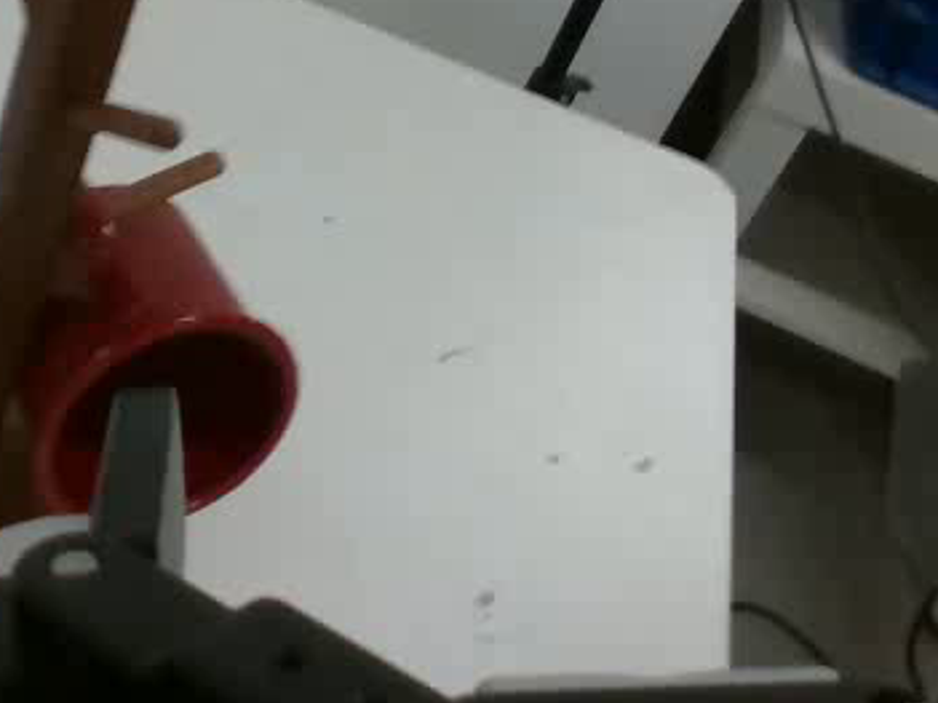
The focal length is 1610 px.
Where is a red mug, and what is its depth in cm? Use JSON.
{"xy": [161, 319], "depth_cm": 52.6}
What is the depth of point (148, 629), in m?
0.125
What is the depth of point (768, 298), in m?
1.539
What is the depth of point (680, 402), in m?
0.799
